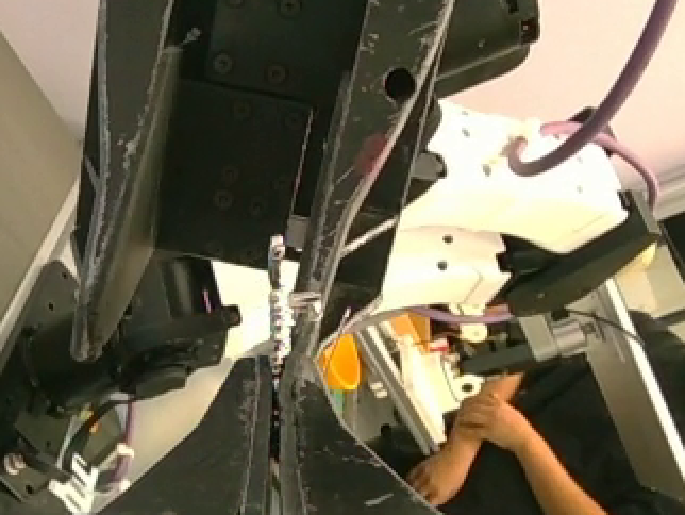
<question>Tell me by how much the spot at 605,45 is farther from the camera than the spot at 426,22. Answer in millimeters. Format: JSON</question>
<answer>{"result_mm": 549}</answer>
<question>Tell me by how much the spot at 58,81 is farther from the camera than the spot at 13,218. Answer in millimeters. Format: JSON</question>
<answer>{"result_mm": 133}</answer>
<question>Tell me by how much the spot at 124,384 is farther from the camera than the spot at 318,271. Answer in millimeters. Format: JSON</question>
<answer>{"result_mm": 344}</answer>
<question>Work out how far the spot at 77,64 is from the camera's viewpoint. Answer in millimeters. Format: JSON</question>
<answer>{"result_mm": 739}</answer>
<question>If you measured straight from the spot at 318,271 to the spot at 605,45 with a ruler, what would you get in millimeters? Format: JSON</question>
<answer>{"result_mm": 649}</answer>
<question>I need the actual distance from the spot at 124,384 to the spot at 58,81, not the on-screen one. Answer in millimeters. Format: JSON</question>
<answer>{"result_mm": 349}</answer>
